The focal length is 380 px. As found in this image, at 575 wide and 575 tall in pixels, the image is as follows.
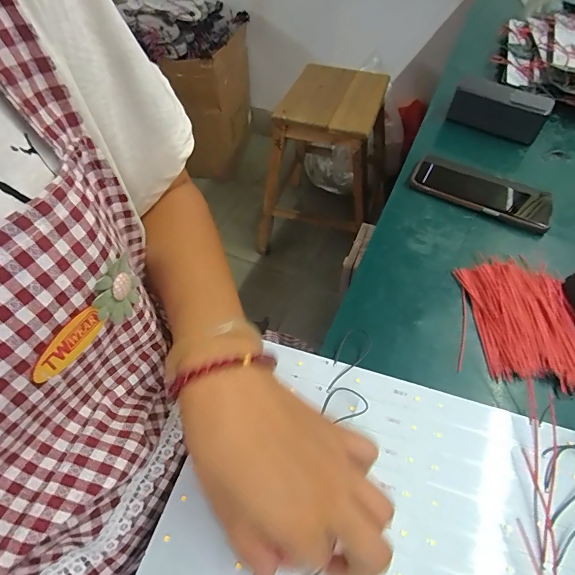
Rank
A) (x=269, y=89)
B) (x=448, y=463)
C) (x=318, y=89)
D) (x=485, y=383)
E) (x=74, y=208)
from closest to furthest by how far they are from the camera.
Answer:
(x=74, y=208) < (x=448, y=463) < (x=485, y=383) < (x=318, y=89) < (x=269, y=89)

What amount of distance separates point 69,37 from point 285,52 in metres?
1.485

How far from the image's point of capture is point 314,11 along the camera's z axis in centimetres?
134.3

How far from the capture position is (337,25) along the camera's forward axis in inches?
52.92

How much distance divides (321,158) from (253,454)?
54.19 inches

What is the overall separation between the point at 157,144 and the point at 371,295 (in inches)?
8.85

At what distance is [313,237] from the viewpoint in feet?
4.327

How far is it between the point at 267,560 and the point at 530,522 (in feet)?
0.578

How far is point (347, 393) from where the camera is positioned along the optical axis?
29.7 centimetres

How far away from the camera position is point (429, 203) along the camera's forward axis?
0.448 m

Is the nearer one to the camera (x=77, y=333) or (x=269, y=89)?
(x=77, y=333)

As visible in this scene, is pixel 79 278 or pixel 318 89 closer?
pixel 79 278

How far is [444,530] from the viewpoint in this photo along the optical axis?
249 mm

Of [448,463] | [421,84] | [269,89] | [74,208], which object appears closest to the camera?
[74,208]

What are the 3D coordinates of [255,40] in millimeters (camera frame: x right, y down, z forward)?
(-125, -967, 1448)

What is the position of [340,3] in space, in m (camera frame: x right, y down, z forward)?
(0.187, -1.009, 1.305)

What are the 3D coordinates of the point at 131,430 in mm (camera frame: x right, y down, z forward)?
(-92, 85, 227)

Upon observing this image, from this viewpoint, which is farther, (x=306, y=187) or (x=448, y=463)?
(x=306, y=187)

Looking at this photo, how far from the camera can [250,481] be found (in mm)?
188

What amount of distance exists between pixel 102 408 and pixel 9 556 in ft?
0.246

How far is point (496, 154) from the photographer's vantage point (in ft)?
1.765

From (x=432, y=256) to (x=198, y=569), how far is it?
1.090 ft

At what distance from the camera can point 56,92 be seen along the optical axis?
0.598ft
